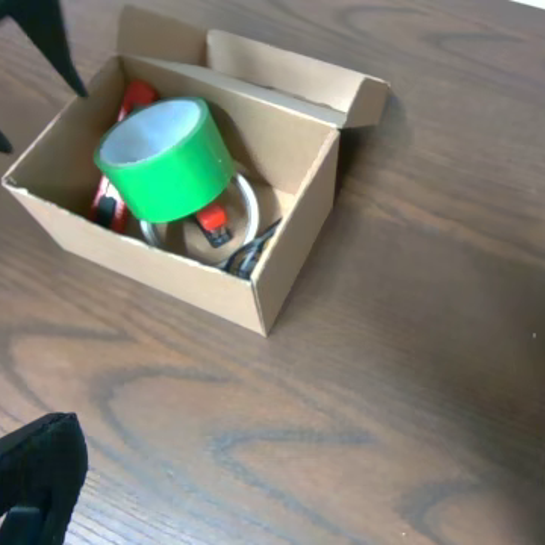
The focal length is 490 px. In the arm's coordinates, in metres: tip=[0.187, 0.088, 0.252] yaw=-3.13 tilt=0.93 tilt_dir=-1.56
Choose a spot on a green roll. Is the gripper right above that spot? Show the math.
Green roll: pixel (164, 161)
Where the gripper would land: (313, 514)
Error right in the image ≈ -0.101 m
Error up in the image ≈ 0.203 m
Image right, in the arm's axes = (cos(yaw), sin(yaw)) = (cos(-3.13), sin(-3.13)) = (-1.000, -0.012)
Image up, in the arm's axes = (-sin(yaw), cos(yaw)) = (0.012, -1.000)
Move = error right × image right + error up × image up = -0.101 × (-1.000, -0.012) + 0.203 × (0.012, -1.000) = (0.103, -0.202) m
Goal = tip + move = (0.187, 0.088) + (0.103, -0.202) = (0.290, -0.114) m
Length of the move = √(0.103² + (-0.202)²) = 0.227 m
Lined up (within 0.02 m)? 0.227 ≥ 0.02, so no
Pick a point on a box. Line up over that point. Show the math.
Box: pixel (265, 103)
Where the gripper would land: (313, 514)
Error right in the image ≈ -0.038 m
Error up in the image ≈ 0.265 m
Image right, in the arm's axes = (cos(yaw), sin(yaw)) = (cos(-3.13), sin(-3.13)) = (-1.000, -0.012)
Image up, in the arm's axes = (-sin(yaw), cos(yaw)) = (0.012, -1.000)
Move = error right × image right + error up × image up = -0.038 × (-1.000, -0.012) + 0.265 × (0.012, -1.000) = (0.041, -0.265) m
Goal = tip + move = (0.187, 0.088) + (0.041, -0.265) = (0.228, -0.177) m
Length of the move = √(0.041² + (-0.265)²) = 0.268 m
Lined up already (within 0.02 m)? 0.268 ≥ 0.02, so no
